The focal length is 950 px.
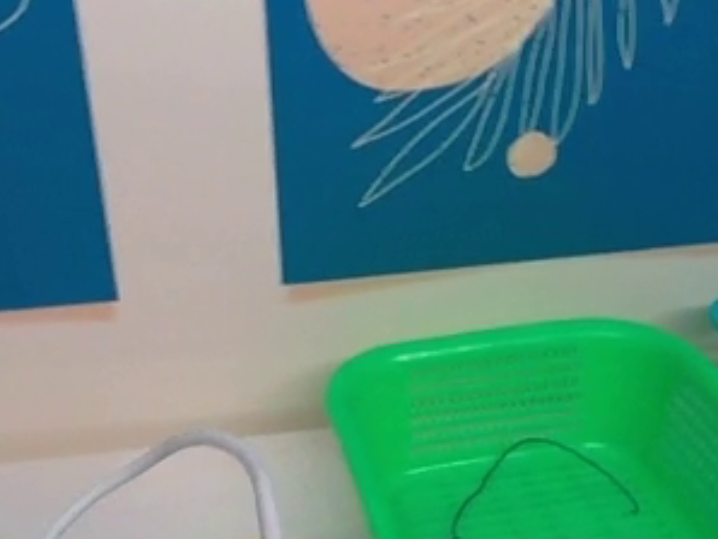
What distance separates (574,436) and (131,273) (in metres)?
0.35

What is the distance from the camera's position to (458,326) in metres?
0.76

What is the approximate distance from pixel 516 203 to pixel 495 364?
121 millimetres

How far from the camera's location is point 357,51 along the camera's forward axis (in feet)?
2.11

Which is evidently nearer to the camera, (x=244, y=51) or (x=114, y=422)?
(x=244, y=51)

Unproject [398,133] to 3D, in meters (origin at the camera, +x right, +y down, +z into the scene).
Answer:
(0.027, -0.097, 0.677)

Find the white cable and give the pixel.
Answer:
(271, 535)

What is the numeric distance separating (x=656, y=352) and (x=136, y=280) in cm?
37.8

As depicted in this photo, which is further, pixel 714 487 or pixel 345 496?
pixel 345 496

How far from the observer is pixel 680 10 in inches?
26.47

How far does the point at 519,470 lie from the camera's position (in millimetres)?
711

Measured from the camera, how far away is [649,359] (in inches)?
27.54

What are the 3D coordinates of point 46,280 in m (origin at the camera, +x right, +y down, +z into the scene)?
(-0.230, 0.008, 0.679)

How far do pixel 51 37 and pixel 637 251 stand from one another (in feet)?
1.52

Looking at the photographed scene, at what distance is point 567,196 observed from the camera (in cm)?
72.3

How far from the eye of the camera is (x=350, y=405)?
2.115 ft

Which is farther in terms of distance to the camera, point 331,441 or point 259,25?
point 331,441

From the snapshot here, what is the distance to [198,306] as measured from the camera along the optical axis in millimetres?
711
